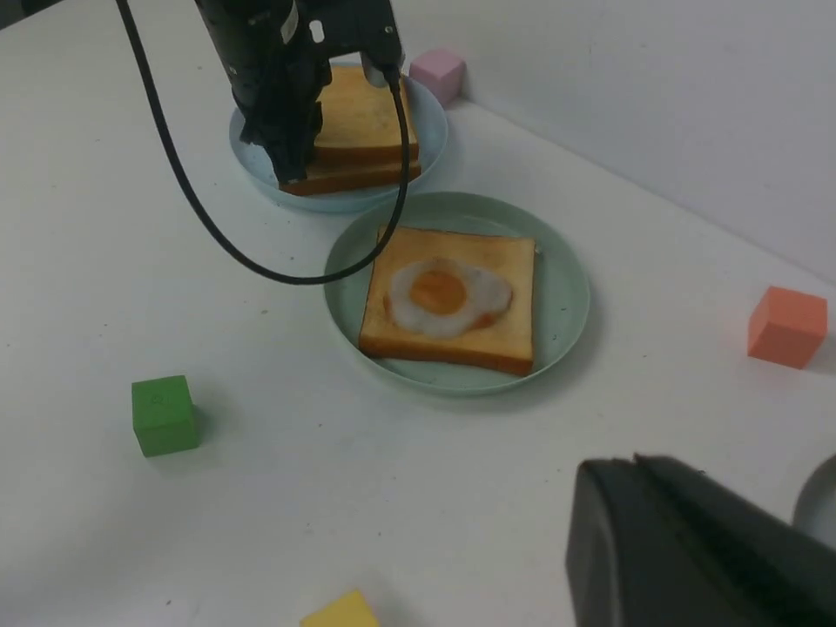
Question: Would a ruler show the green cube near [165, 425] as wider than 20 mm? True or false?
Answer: true

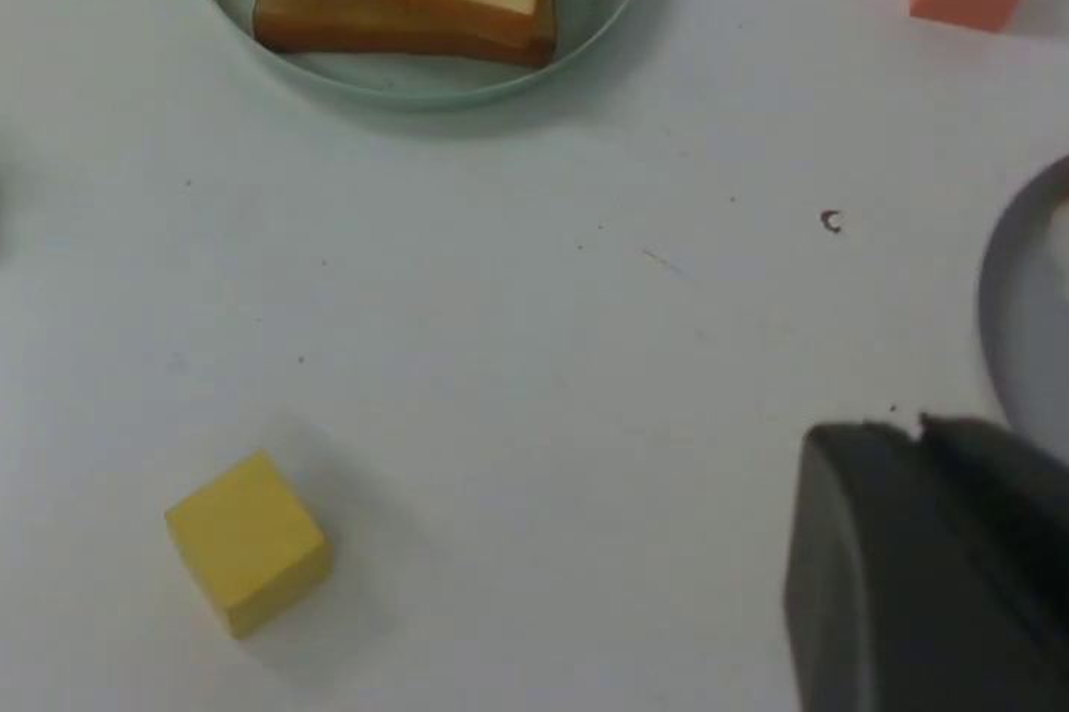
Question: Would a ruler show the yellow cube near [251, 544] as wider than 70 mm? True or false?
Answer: false

